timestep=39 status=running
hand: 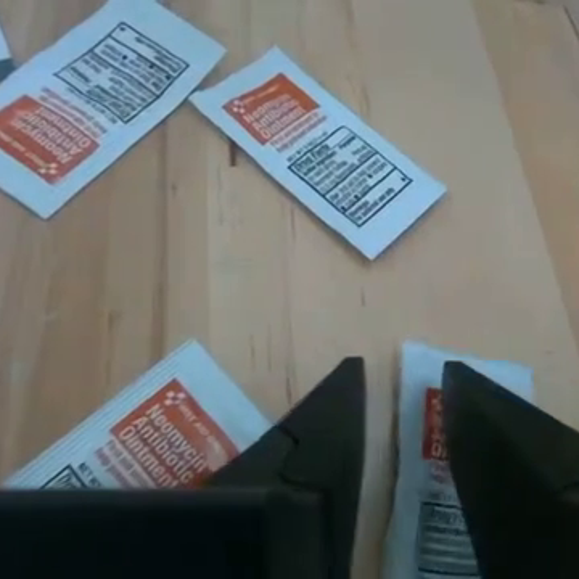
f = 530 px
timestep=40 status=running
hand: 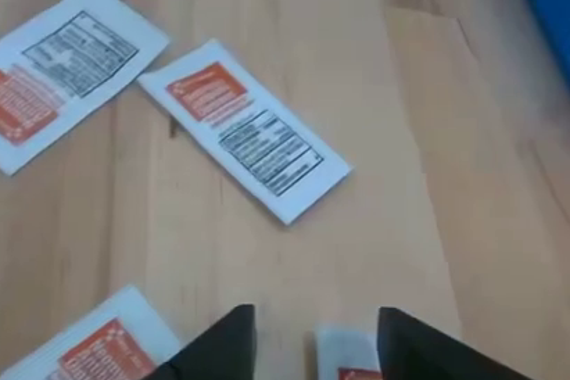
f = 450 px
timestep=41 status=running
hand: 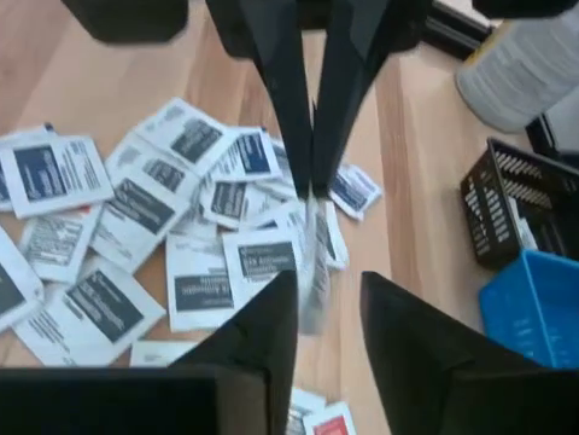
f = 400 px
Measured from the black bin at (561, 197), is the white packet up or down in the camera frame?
down
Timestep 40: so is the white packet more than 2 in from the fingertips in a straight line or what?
Yes.
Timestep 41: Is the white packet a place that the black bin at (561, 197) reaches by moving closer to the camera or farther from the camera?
closer
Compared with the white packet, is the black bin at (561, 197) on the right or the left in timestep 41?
right
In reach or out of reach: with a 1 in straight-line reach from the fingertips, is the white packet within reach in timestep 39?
No.
